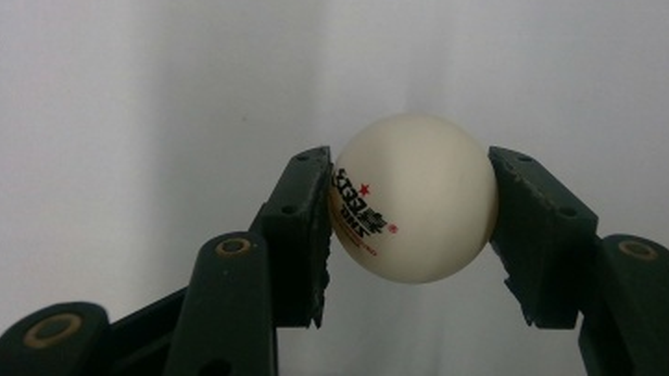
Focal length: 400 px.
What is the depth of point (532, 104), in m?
0.149
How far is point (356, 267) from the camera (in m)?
0.162
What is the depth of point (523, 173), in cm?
8.3
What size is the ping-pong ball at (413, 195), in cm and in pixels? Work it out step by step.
Physical size ~ 3.1 cm
Edges: (413, 115), (413, 282)
Apparent size = 282 - 115 = 167 px
